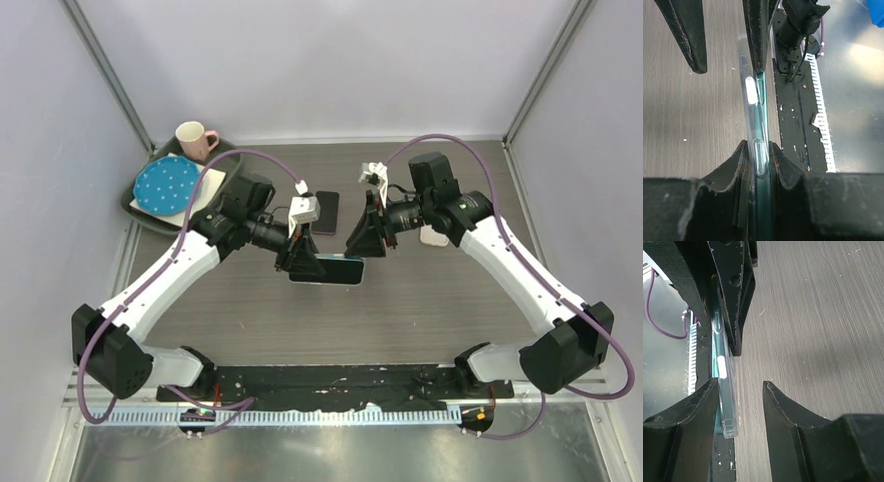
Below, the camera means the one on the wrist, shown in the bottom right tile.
How far do the arm's fingertips sit from the case near (725, 406) (meters)? 0.021 m
